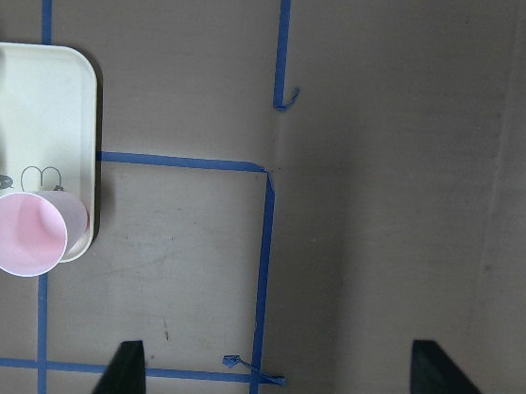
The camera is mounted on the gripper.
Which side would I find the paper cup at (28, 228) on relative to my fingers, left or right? Left.
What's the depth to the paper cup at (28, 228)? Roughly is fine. 443 mm.
